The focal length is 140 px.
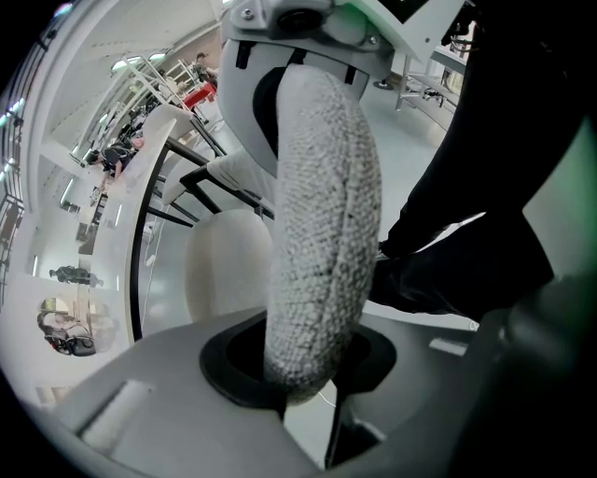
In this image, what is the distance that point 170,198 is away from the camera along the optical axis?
67.0 cm

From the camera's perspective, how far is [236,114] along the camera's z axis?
69 millimetres

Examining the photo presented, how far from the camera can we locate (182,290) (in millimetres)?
1025

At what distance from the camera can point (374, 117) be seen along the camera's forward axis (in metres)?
1.061

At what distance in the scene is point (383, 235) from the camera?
0.797m

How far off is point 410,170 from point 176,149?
144.1 centimetres

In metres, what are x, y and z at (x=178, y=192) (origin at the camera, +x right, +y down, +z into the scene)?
(-0.677, -0.255, 0.659)

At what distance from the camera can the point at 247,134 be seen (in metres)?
0.081

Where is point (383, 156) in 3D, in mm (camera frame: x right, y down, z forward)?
(710, -646, 931)

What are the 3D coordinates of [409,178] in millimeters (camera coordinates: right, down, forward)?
(857, -434, 838)

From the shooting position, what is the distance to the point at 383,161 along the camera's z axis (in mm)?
922

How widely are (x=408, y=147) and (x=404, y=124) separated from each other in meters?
0.382

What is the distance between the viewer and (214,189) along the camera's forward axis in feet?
4.016

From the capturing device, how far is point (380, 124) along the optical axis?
1.021 m
